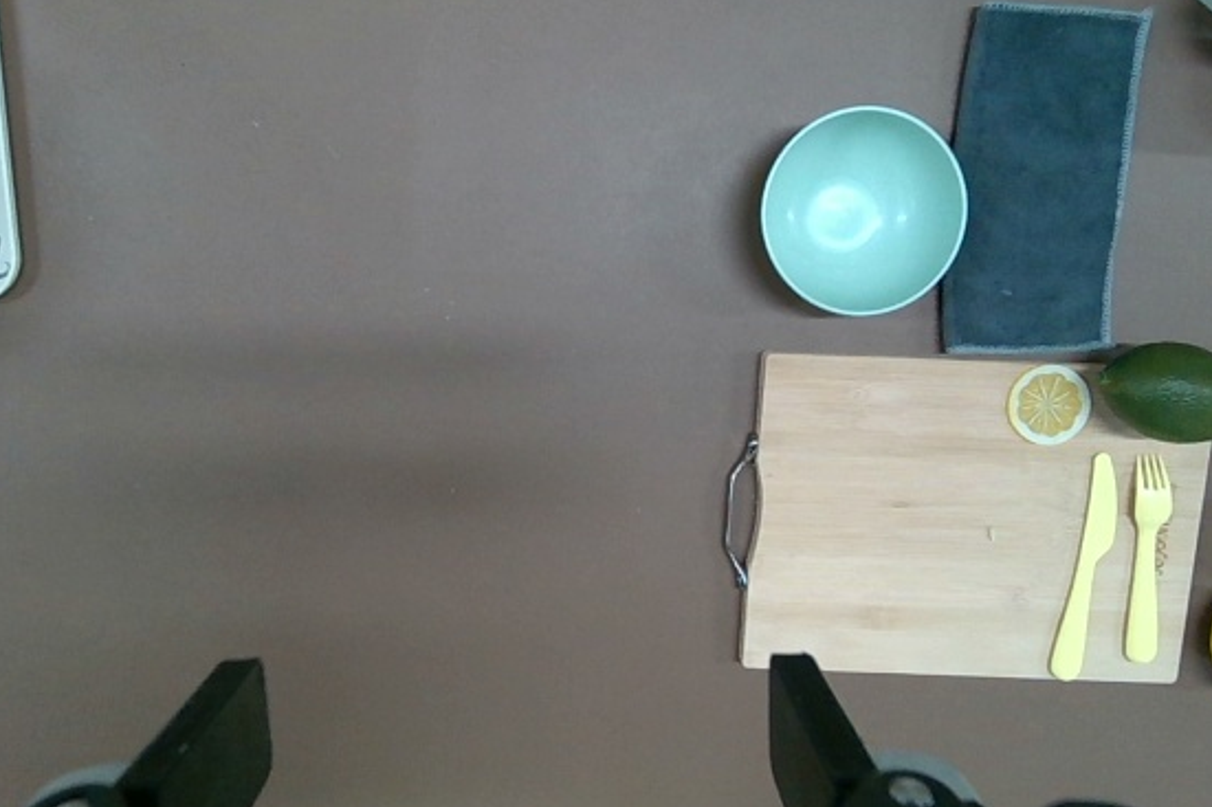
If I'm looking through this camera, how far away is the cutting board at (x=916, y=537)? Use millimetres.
around 615 mm
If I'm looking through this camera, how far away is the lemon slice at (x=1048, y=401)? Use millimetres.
around 599 mm
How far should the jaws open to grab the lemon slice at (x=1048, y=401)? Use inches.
around 2.3 in
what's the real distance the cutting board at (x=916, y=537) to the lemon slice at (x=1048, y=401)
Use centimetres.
around 13.4 cm
